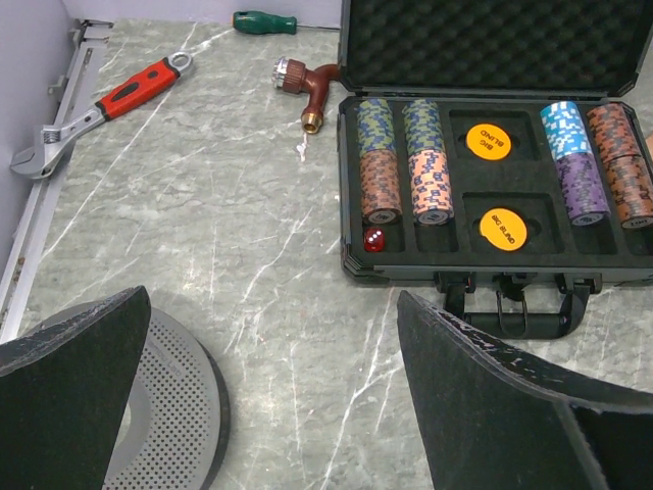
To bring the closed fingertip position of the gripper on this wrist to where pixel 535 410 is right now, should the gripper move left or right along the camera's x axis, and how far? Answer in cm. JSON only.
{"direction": "right", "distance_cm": 5.0}

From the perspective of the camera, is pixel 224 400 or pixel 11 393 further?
pixel 224 400

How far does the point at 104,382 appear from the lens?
0.358 feet

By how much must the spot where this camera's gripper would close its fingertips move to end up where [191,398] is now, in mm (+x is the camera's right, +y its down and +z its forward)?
(-91, 106, 200)

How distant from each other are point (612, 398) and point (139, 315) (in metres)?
0.122

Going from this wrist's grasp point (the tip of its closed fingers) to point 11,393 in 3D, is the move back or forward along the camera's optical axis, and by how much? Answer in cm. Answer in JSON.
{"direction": "back", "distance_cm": 7.7}

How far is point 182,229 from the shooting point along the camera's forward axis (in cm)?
47.8

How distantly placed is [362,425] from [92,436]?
1.142ft

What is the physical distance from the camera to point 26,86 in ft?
1.664

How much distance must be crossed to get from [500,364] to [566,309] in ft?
1.372

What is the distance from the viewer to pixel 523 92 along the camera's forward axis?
0.529 meters

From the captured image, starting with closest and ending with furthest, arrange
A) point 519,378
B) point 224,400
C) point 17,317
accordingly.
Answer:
point 519,378
point 224,400
point 17,317

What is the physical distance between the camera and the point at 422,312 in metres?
0.124

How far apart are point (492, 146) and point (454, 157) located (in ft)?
0.192

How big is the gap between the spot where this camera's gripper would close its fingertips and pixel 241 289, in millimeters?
318

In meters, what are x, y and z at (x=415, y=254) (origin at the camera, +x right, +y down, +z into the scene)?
(0.084, 0.009, 0.431)

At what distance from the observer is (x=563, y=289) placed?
17.37 inches

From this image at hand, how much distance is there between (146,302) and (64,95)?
0.554 meters

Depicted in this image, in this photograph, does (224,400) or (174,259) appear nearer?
(224,400)

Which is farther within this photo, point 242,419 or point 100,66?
point 100,66

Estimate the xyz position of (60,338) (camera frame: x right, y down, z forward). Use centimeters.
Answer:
(-5.8, 2.0, 9.1)

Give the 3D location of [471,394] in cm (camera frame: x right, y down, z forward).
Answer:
(2.9, 3.0, 9.1)

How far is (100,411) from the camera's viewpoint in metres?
0.107

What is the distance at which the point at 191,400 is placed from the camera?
34.7 centimetres

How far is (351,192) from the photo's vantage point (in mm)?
454

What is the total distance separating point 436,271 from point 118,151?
388 mm

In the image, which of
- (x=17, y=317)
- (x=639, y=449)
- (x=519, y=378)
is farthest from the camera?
(x=17, y=317)
